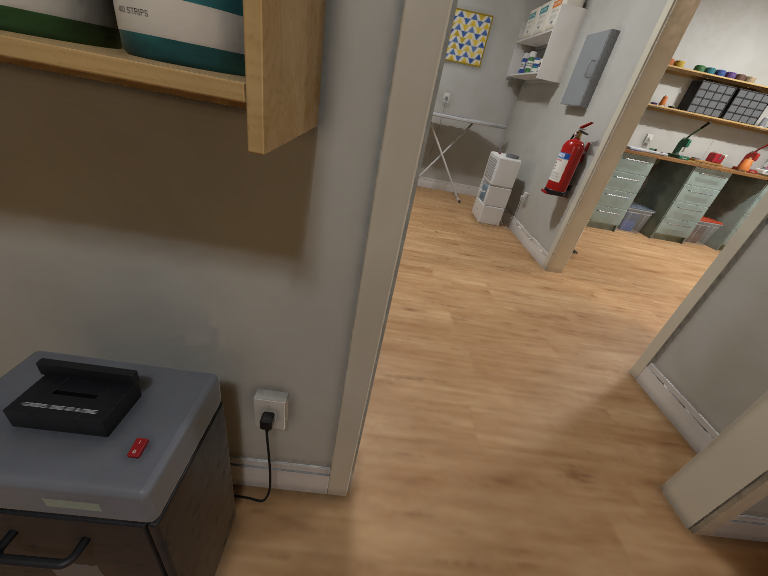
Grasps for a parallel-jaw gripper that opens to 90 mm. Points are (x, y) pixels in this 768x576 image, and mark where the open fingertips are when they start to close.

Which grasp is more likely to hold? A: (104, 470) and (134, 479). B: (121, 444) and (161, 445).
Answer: B

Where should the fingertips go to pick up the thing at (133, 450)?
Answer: [[124, 448], [152, 451]]

